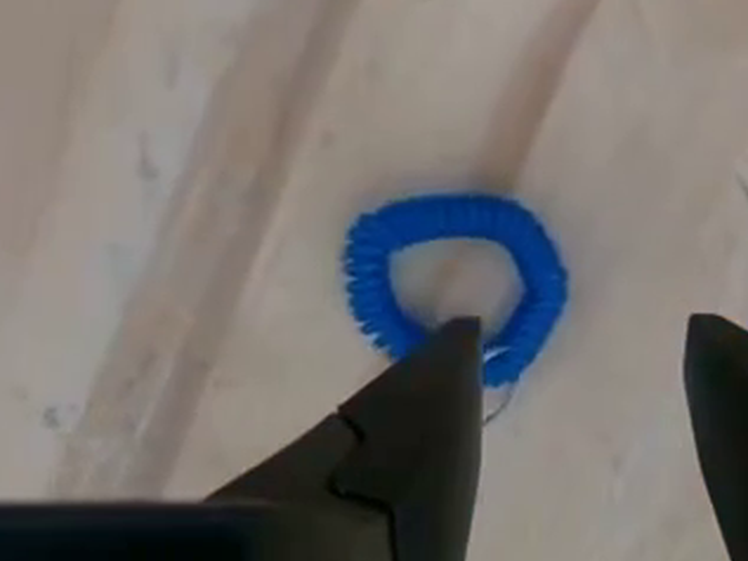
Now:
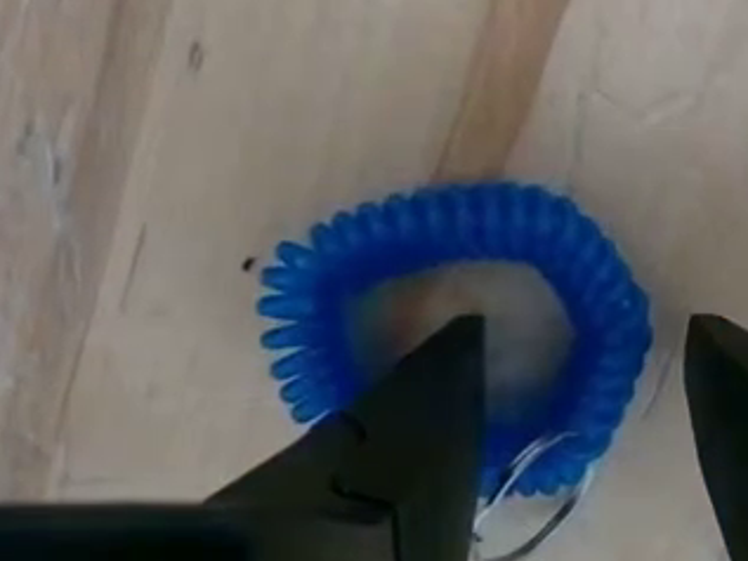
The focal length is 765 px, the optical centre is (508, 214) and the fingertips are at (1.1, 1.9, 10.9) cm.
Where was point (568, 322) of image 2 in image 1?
[522, 284]
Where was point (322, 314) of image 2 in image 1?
[379, 260]
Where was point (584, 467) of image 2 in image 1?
[520, 370]
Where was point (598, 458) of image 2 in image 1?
[529, 364]
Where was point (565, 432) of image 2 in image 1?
[510, 346]
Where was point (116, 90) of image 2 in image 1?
[279, 155]
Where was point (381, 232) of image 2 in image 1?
[422, 216]
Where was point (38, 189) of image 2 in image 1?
[228, 205]
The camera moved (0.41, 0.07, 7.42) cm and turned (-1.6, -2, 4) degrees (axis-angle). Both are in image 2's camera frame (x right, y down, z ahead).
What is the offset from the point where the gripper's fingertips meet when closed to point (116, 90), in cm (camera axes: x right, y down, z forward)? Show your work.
Same point in image 1: (279, 155)
Lens distortion: small
With the camera's turn undone = (279, 155) rotated by (1.6, 2, -4) degrees = (303, 149)
Parallax in x = 303 - 116 = 187 px
Pixels from centre = 303 - 508 = -205 px
Depth = (focal length · move right - pixels from centre · move ahead) / parallax = (765 · 0.41 - (-205) · 7.42) / 187 = (313.65 - (-1521.1)) / 187 = 1834.75 / 187 = 9.8 cm
Right of the camera = (x - centre x) · depth / focal length = (116 - 508) · 9.8 / 765 = -5.0 cm
Down from the camera = (y - centre y) · depth / focal length = (90 - 214) · 9.8 / 765 = -1.6 cm
Offset = (right, down, depth) - fingertips = (-5.0, -1.6, 9.8) - (1.1, 1.9, 10.9) = (-6.1, -3.5, -1.1) cm
Between the fingers? no
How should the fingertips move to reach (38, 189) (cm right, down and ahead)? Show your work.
Same point in image 1: (228, 205)
Lens distortion: small
With the camera's turn undone = (228, 205) rotated by (1.6, 2, -4) degrees = (257, 202)
Parallax in x = 257 - 38 = 219 px
Pixels from centre = 257 - 508 = -251 px
Depth = (focal length · move right - pixels from centre · move ahead) / parallax = (765 · 0.41 - (-251) · 7.42) / 219 = (313.65 - (-1862.42)) / 219 = 2176.07 / 219 = 9.9 cm
Right of the camera = (x - centre x) · depth / focal length = (38 - 508) · 9.9 / 765 = -6.1 cm
Down from the camera = (y - centre y) · depth / focal length = (189 - 214) · 9.9 / 765 = -0.3 cm
Offset = (right, down, depth) - fingertips = (-6.1, -0.3, 9.9) - (1.1, 1.9, 10.9) = (-7.2, -2.2, -1.0) cm
Between the fingers? no
